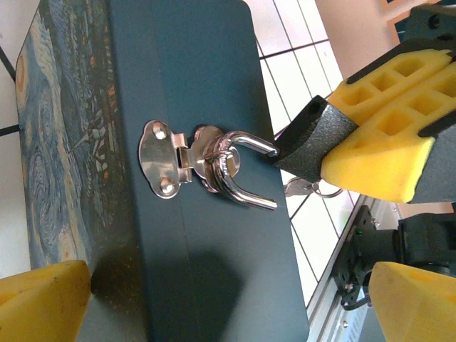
### Should you shift left or right to be lined up with the painted box @ (192, 57)?
left

### I'm aiming for the hasp @ (162, 167): left or right from here?
left

### Up-down offset from the TCP line to the hasp @ (162, 167), per the wrist camera (cm)?
up: 3.8 cm

